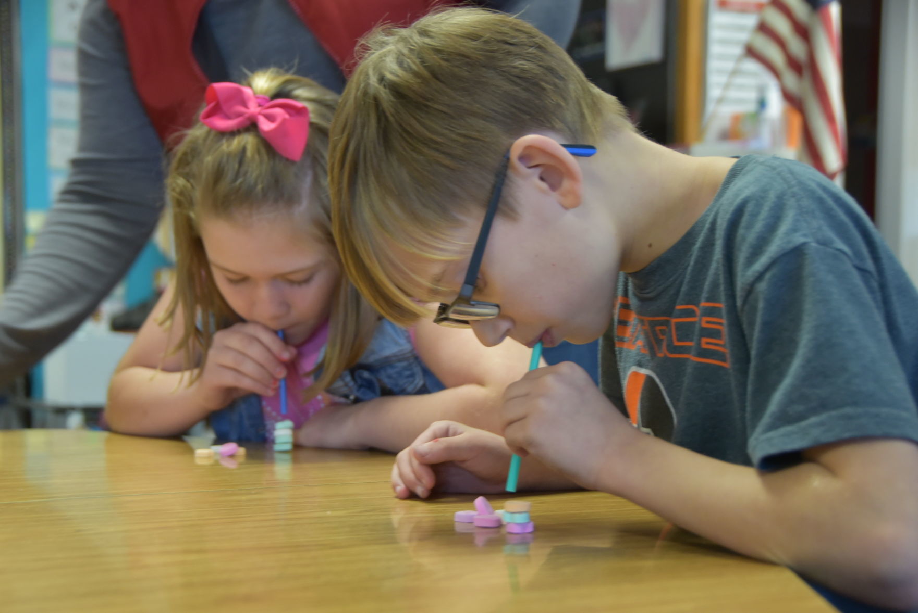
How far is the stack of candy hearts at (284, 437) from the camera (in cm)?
129.4
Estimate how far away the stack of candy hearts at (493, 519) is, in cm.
74.1
